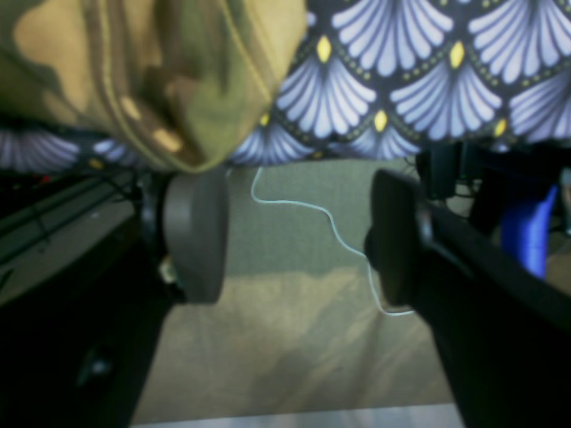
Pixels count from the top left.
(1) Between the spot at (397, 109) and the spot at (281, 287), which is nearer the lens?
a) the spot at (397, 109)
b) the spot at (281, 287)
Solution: a
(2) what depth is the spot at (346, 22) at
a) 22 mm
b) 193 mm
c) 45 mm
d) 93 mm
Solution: d
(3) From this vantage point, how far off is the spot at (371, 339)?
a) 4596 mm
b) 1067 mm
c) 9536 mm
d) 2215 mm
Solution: b
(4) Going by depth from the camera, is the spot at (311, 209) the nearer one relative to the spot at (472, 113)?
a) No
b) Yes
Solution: a
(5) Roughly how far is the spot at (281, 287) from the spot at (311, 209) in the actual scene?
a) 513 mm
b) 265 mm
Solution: b
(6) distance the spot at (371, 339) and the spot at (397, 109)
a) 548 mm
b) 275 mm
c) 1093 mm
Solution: c
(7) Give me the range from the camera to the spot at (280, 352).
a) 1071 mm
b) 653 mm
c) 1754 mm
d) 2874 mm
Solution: a
